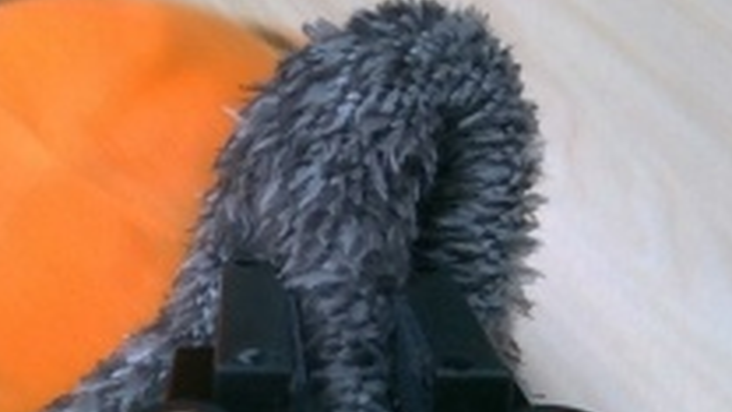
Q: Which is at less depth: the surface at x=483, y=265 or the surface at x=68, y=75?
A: The surface at x=483, y=265
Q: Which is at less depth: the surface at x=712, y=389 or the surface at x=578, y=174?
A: The surface at x=712, y=389
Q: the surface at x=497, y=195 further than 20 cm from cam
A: No
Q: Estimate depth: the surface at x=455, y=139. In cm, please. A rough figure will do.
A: 12 cm
